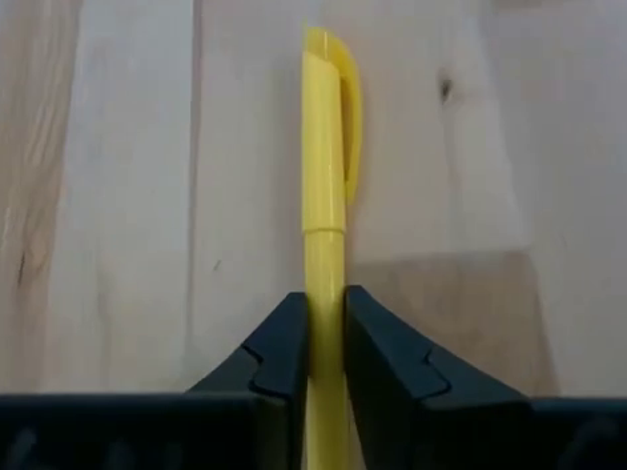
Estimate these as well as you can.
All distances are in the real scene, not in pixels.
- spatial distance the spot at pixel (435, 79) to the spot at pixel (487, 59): 0.011 m
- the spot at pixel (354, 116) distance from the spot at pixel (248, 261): 0.036 m
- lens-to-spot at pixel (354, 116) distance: 0.087 m
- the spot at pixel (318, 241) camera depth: 0.079 m
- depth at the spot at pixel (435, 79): 0.091 m
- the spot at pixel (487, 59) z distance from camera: 0.091 m
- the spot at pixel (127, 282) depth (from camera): 0.084 m
